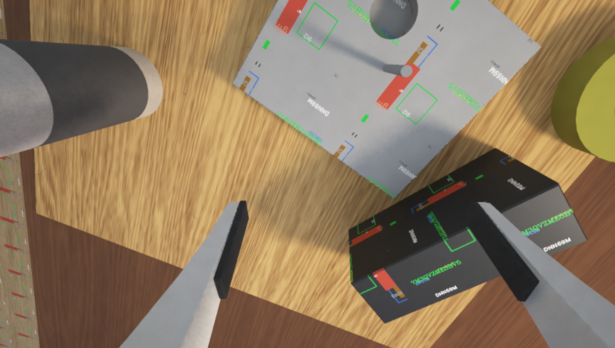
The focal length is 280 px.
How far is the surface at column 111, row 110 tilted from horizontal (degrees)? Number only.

90

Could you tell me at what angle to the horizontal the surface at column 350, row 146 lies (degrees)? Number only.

0

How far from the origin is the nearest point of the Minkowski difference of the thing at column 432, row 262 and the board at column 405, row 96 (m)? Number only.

0.011

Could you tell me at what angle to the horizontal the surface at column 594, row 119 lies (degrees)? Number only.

0

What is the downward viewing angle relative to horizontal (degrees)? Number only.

67

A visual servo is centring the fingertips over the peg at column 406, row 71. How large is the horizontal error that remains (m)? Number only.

0.048

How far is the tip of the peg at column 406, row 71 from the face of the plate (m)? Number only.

0.051

